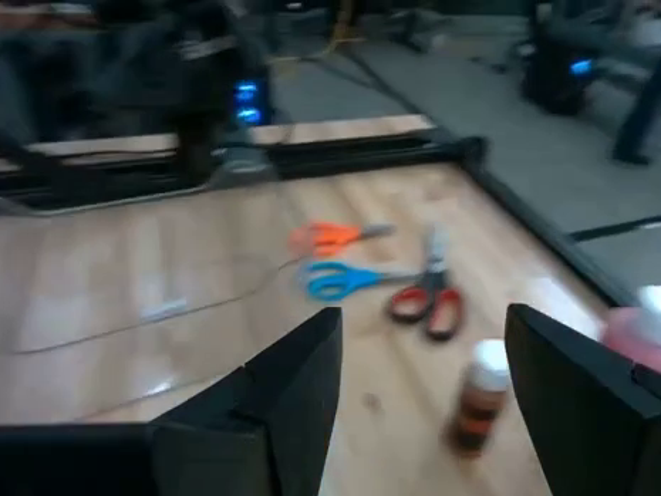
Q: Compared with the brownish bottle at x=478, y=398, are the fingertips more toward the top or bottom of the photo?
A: Top
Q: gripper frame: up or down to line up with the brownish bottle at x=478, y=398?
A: Down
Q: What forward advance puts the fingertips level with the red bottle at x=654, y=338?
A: 12.5 cm
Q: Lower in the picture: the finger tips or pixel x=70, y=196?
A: The finger tips
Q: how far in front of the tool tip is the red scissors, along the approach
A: 31.8 cm
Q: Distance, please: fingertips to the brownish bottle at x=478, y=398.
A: 21.2 cm
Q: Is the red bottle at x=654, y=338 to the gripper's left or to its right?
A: Right
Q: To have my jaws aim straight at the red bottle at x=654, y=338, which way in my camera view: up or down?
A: Down
